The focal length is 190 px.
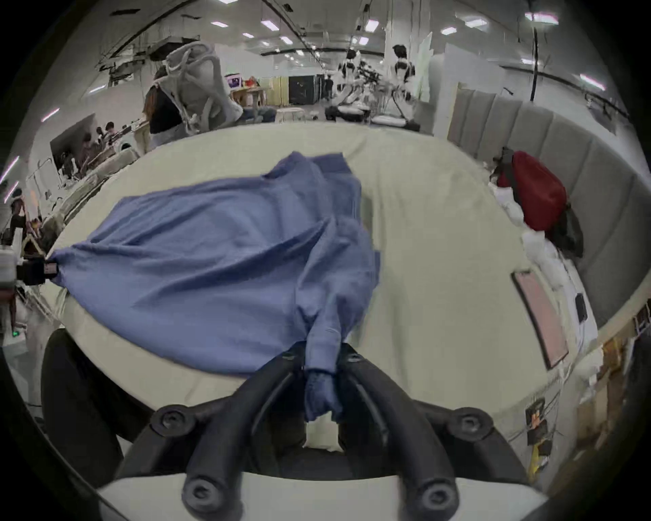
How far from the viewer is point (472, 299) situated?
0.18 metres

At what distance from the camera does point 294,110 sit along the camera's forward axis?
1657mm

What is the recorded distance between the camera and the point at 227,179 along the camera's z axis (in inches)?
13.01

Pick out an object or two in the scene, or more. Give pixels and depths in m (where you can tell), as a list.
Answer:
- red bag (539, 190)
- shirt (218, 252): 0.211 m
- tablet (539, 313)

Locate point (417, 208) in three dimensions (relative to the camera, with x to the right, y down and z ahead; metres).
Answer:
(0.154, -0.087, 0.293)

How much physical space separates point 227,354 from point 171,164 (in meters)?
0.74

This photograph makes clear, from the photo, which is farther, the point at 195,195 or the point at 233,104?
the point at 233,104

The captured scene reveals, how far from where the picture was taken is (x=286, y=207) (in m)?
0.26

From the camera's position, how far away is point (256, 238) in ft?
0.75

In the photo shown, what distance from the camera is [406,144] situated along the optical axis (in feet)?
1.92

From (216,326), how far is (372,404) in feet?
0.52

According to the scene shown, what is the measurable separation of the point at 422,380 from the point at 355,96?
4049mm

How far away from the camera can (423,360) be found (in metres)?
0.14

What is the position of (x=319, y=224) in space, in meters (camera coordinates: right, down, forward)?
(-0.007, -0.042, 0.218)

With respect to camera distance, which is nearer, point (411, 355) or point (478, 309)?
point (411, 355)

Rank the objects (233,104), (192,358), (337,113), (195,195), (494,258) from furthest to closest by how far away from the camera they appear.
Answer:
1. (337,113)
2. (233,104)
3. (195,195)
4. (494,258)
5. (192,358)

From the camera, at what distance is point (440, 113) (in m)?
1.90

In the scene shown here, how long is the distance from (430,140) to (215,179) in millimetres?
904
